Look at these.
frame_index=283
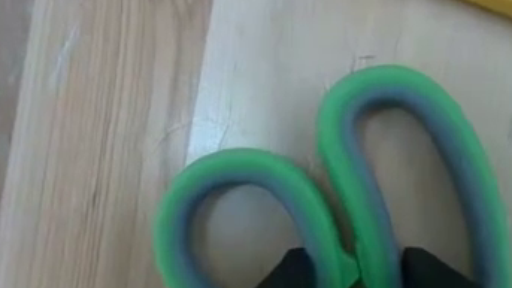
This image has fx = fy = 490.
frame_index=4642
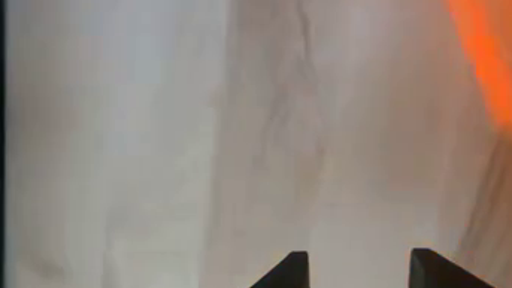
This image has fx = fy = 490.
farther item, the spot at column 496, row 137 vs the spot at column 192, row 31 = spot at column 192, row 31
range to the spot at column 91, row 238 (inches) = 8.5
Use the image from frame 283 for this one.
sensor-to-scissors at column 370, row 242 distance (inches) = 3.9
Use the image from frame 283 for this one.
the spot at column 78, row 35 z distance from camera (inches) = 4.7
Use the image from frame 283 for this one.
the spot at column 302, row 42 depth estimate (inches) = 4.3
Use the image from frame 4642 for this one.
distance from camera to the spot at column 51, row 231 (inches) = 8.7
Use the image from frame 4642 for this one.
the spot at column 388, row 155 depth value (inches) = 6.7
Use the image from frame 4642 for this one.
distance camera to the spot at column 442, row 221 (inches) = 6.6
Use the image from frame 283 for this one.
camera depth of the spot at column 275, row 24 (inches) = 4.3
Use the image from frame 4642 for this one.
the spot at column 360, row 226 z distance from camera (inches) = 7.0
